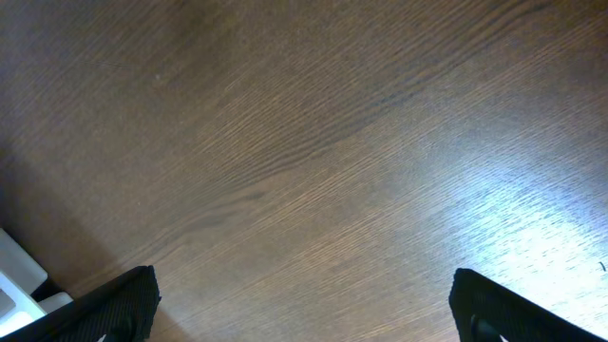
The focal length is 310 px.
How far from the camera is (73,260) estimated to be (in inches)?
13.70

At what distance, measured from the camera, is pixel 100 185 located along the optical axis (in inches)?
12.44

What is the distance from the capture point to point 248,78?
266mm

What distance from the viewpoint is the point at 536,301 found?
0.284m

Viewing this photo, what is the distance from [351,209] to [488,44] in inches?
6.78

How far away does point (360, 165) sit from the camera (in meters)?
0.273

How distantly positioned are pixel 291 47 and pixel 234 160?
11.2cm

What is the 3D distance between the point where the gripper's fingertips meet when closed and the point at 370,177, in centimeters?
19.2

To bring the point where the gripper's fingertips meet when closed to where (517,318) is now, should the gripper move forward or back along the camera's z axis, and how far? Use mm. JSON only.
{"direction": "back", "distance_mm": 28}

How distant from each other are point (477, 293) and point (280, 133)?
0.708 ft

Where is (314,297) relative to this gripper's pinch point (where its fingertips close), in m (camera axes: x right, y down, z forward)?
(0.014, 0.097, 0.222)

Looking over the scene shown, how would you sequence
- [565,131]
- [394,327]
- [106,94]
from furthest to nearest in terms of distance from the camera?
[394,327] > [106,94] > [565,131]

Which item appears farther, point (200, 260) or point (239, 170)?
point (200, 260)

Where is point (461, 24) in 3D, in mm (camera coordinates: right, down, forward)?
(122, -111, 233)

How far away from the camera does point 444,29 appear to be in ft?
0.773

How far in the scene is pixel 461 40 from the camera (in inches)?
9.28

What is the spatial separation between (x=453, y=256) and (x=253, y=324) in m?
0.220

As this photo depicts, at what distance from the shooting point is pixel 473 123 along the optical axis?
25.0 centimetres

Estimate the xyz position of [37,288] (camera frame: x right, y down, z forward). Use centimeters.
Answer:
(-31.5, 14.2, 36.4)

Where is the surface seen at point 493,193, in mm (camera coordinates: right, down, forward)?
(165, 20, 263)

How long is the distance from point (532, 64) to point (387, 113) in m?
0.113

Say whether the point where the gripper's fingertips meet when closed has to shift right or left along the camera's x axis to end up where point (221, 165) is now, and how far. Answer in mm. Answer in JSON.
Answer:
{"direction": "left", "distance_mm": 75}

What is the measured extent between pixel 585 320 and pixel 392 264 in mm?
181

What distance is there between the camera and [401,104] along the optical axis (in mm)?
254

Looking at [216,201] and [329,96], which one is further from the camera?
[216,201]

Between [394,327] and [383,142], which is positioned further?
[394,327]

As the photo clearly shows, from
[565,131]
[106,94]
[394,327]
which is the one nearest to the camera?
[565,131]
